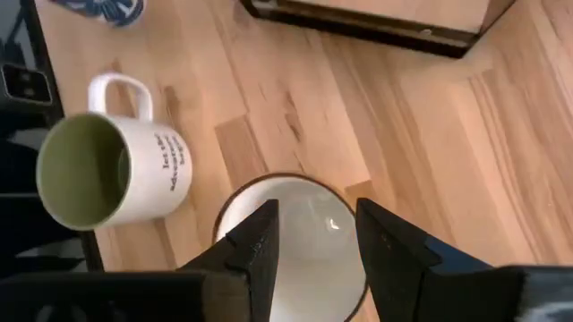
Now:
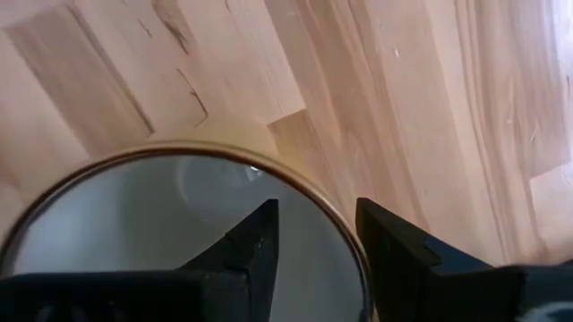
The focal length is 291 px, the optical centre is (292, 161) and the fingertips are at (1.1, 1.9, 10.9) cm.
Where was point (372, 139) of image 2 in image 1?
[419, 204]
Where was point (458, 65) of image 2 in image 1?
[491, 157]
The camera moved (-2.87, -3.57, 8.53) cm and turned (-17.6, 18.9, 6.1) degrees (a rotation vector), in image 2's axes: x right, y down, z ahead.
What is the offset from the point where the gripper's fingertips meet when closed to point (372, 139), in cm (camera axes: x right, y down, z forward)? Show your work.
Same point in image 1: (419, 204)
Lens distortion: small
With the camera's turn undone = (419, 204) rotated by (17.6, -18.9, -6.1) degrees = (315, 106)
Disparity in x = 315 - 372 = -57 px
Pixels from centre = 315 - 292 = 23 px
Depth = (focal length * move right - pixels from centre * move ahead) / disparity = (291 * (-2.87) - 23 * 8.53) / (-57) = (-835.17 - 196.19) / (-57) = -1031.36 / (-57) = 18.1 cm
Right of the camera = (x - centre x) * depth / focal length = (372 - 292) * 18.1 / 291 = 5.0 cm
Down from the camera = (y - centre y) * depth / focal length = (139 - 161) * 18.1 / 291 = -1.4 cm
From the fingertips = (right, down, depth) - fingertips = (5.0, -1.4, 18.1) - (1.1, 1.9, 10.9) = (3.9, -3.3, 7.2) cm
Between the fingers? no
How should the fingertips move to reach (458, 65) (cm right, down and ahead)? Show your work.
Same point in image 1: (491, 157)
Lens distortion: small
With the camera's turn undone = (491, 157) rotated by (17.6, -18.9, -6.1) degrees = (373, 56)
Disparity in x = 373 - 458 = -85 px
Pixels from centre = 373 - 292 = 81 px
Depth = (focal length * move right - pixels from centre * move ahead) / disparity = (291 * (-2.87) - 81 * 8.53) / (-85) = (-835.17 - 690.93) / (-85) = -1526.1 / (-85) = 18.0 cm
Right of the camera = (x - centre x) * depth / focal length = (458 - 292) * 18.0 / 291 = 10.3 cm
Down from the camera = (y - centre y) * depth / focal length = (65 - 161) * 18.0 / 291 = -5.9 cm
From the fingertips = (right, down, depth) - fingertips = (10.3, -5.9, 18.0) - (1.1, 1.9, 10.9) = (9.2, -7.8, 7.1) cm
Between the fingers? no
